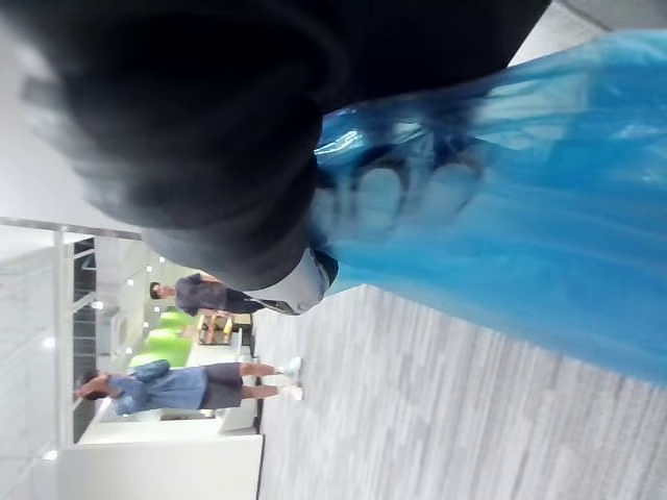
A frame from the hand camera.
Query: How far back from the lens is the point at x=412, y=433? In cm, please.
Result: It's about 119.6 centimetres away.
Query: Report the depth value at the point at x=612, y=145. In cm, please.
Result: Roughly 16.8 centimetres.
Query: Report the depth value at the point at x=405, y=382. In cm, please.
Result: The depth is 126.8 centimetres.
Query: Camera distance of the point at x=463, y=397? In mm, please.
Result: Its depth is about 976 millimetres.
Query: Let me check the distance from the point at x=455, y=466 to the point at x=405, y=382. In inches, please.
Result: Just about 13.3 inches.
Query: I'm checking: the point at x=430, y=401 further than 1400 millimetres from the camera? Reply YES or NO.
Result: NO
